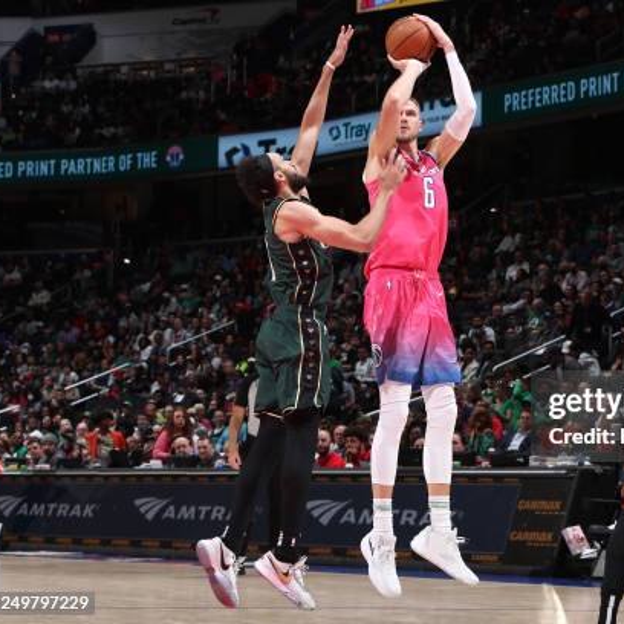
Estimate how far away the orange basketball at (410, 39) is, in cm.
723.4
